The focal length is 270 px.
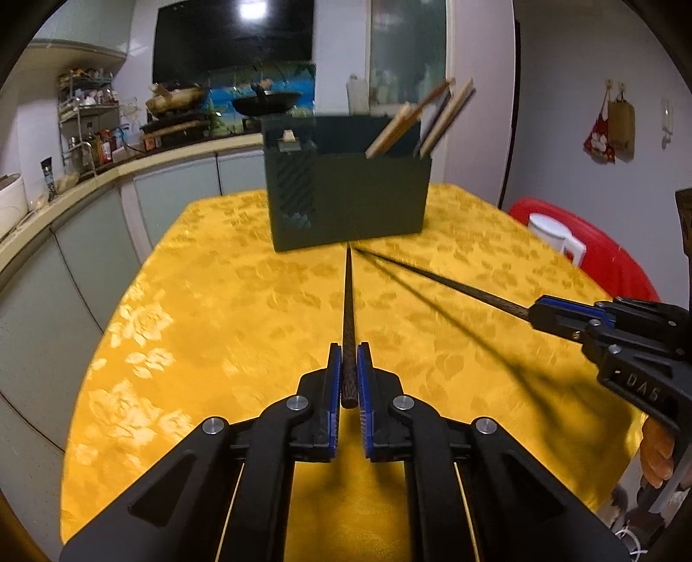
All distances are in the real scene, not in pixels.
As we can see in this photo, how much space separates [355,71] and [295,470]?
169.7 centimetres

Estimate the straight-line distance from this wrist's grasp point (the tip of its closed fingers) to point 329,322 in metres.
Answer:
0.097

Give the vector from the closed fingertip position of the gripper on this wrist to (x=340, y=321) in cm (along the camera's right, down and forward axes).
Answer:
(-0.4, -0.6, 9.6)

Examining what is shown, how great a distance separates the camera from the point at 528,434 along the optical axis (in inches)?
5.23

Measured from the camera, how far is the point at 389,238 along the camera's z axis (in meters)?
0.359

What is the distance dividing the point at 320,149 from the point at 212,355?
0.259 m

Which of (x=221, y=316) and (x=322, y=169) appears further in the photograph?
(x=322, y=169)

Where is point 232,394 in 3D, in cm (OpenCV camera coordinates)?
(-7.9, 7.5, 16.4)

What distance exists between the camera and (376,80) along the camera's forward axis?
3.645ft

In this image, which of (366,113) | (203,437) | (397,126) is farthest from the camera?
(366,113)

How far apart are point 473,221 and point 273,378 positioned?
422mm

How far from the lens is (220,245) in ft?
1.108

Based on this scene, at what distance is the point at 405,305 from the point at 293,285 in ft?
0.370

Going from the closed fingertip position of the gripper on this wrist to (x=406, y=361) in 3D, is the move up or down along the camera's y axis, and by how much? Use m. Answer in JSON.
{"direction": "down", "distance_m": 0.021}

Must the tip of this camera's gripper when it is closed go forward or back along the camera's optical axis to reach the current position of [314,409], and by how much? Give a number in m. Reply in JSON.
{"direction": "back", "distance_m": 0.051}

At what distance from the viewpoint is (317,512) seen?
105 mm

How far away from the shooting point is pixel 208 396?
6.31 inches

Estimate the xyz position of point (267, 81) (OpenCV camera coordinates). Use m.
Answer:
(-0.352, -0.926, 0.899)

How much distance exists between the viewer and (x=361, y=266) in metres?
0.297

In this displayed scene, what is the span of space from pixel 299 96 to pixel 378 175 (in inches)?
38.96

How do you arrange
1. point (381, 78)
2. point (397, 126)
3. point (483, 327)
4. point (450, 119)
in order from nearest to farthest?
point (483, 327) < point (397, 126) < point (450, 119) < point (381, 78)

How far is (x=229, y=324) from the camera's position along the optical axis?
0.219 m

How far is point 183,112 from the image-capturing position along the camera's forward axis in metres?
0.784

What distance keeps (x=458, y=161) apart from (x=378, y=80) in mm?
759

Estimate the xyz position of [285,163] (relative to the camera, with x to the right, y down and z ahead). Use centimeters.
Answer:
(-6.4, -13.2, 25.7)

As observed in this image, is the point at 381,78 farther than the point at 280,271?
Yes
